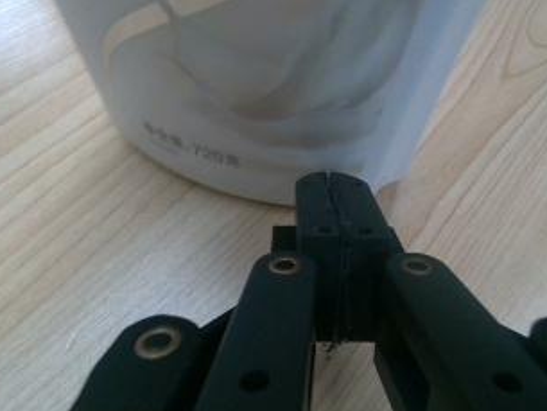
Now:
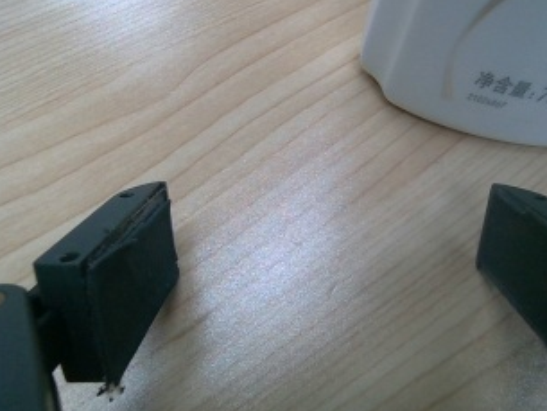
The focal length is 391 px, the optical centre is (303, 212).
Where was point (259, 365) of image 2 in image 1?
out of view
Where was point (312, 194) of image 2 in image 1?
[56, 251]
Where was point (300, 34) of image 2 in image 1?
[54, 90]
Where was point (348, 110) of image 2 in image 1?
[98, 161]
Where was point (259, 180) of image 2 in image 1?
[0, 246]
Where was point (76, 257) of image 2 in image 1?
on the gripper
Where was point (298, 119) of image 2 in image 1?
[46, 177]
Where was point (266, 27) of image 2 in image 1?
[18, 86]
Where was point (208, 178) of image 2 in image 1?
out of view
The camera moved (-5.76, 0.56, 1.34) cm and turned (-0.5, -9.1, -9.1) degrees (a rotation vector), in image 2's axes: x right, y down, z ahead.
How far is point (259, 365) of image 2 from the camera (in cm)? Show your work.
Same point in image 1: out of view, so can't triangulate
Estimated depth ≈ 9.2 cm
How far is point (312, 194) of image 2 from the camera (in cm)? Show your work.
Same point in image 1: (56, 251)
Lens distortion: small
Corrected for the turn = (56, 251) rotated by (0.5, 9.1, 9.1) degrees = (133, 213)
Disparity in x = 133 − 312 = -179 px
Pixels from centre = 133 − 303 = -170 px
Depth = (focal length × move right − pixels from centre × move ahead) / disparity = (391 × (-5.76) − (-170) × 1.34) / (-179) = (-2252.16 − (-227.8)) / (-179) = -2024.36 / (-179) = 11.3 cm
